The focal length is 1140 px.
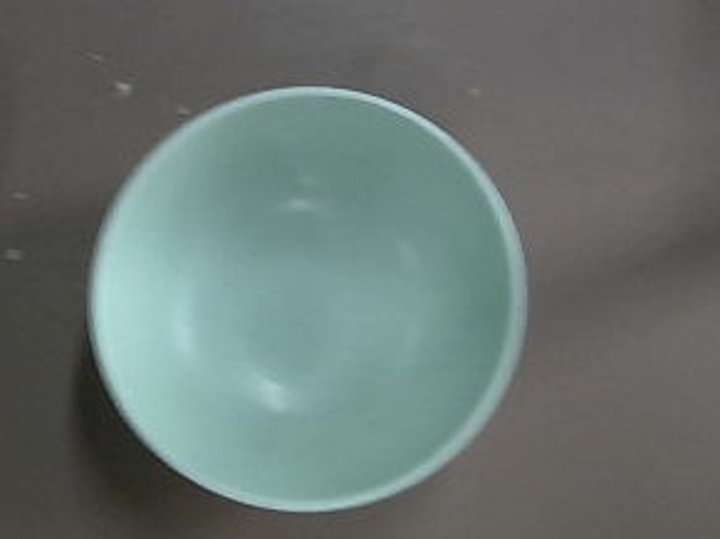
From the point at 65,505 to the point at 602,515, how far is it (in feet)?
0.622

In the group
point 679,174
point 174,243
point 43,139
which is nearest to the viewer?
point 174,243

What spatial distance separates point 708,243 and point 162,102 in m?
0.206

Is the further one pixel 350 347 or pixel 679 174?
pixel 679 174

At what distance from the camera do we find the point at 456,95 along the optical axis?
430 mm

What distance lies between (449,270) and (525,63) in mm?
95

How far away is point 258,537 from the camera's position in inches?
15.77

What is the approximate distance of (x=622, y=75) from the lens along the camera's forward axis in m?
0.439

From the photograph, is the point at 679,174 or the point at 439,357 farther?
the point at 679,174

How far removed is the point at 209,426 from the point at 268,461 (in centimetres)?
2.3

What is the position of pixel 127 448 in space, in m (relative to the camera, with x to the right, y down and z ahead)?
(-0.082, 0.064, 0.399)

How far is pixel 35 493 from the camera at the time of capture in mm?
393

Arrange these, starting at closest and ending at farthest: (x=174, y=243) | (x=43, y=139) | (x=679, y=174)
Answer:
(x=174, y=243), (x=43, y=139), (x=679, y=174)

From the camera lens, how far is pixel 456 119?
1.408ft

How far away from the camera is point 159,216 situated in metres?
0.373

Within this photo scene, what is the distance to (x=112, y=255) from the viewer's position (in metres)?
0.356

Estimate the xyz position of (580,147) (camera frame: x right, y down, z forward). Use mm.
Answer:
(80, -45, 433)

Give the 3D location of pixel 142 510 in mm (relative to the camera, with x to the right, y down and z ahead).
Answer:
(-77, 85, 397)

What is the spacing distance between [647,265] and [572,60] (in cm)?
8.0

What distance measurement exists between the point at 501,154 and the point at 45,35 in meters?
0.174

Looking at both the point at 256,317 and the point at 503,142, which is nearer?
the point at 256,317

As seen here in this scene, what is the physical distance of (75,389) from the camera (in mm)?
399

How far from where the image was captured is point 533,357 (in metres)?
0.421
